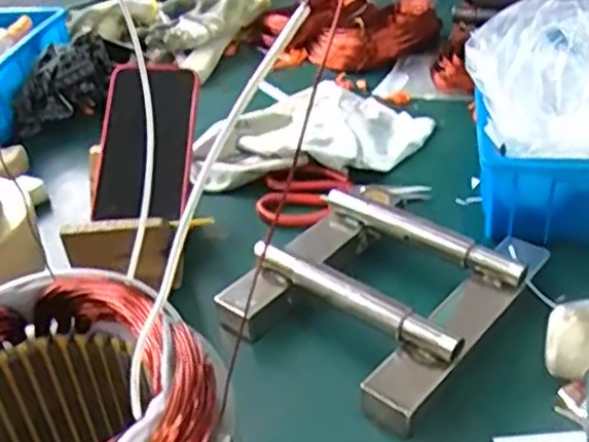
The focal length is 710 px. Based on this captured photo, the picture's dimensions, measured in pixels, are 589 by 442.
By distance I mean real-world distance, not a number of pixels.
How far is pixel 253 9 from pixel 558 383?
720mm

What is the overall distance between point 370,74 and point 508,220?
369mm

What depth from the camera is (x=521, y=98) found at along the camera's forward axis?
60.6cm

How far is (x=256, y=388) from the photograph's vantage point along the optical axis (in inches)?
19.40

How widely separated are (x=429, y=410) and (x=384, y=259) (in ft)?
0.554

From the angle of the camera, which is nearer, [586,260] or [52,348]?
[52,348]

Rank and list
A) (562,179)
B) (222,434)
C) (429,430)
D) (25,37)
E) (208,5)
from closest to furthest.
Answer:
(222,434) → (429,430) → (562,179) → (25,37) → (208,5)

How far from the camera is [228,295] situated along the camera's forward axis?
526 millimetres

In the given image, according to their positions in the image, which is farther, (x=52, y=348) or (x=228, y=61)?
(x=228, y=61)

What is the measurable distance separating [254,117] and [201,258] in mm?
223

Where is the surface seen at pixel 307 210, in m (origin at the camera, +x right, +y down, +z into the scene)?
(0.012, -0.010, 0.642)

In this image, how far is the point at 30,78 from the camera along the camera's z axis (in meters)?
0.791

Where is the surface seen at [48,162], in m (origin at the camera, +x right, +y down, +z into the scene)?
(-0.264, -0.062, 0.769)

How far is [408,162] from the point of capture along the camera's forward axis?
0.712 metres

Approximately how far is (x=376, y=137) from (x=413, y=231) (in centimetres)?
21.0

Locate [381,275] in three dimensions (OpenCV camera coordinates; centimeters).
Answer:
(7.3, 4.6, 59.2)

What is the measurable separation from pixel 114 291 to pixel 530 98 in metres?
0.432

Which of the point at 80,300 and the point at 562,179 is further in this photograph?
the point at 562,179

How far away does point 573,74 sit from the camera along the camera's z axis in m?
0.633

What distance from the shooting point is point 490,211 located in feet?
1.916

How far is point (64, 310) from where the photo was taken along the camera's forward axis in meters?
0.327

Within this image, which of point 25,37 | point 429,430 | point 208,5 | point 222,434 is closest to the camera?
point 222,434

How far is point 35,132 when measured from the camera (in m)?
0.802
